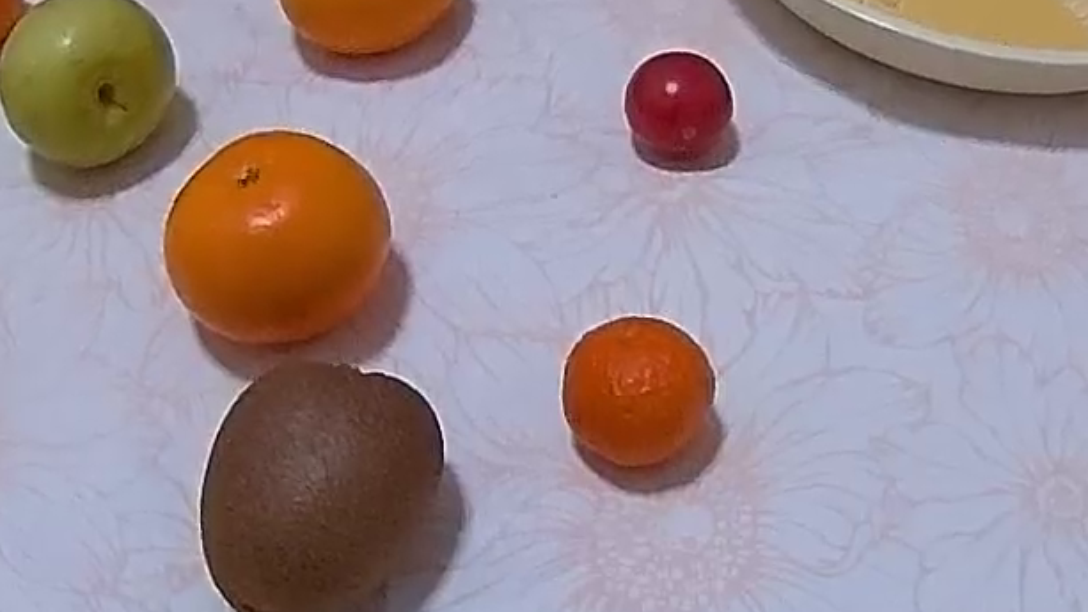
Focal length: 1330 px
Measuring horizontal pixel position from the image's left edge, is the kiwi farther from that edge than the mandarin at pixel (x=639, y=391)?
no

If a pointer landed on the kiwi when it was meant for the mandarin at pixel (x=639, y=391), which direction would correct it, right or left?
right

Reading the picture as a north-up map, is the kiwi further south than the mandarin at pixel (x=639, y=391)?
yes

